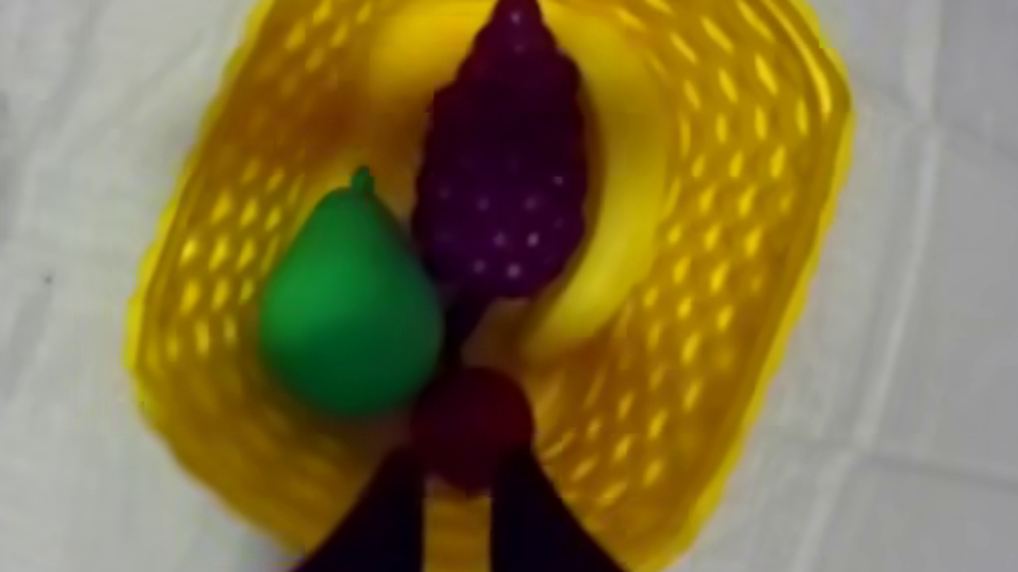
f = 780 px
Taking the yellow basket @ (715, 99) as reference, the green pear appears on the left side in the photo.
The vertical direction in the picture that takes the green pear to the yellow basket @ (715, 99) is up.
